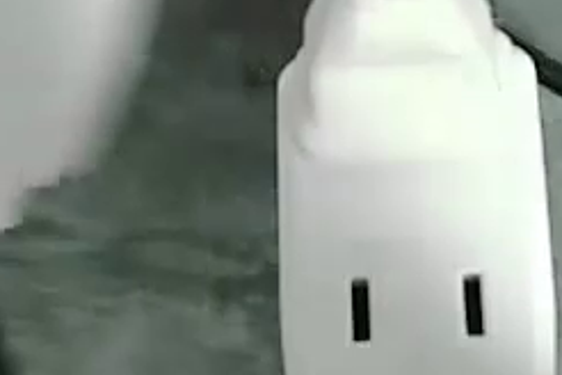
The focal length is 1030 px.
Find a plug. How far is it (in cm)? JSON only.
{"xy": [412, 158], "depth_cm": 11.2}
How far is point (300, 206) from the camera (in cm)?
11.4
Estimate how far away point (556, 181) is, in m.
0.143
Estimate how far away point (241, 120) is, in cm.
15.2
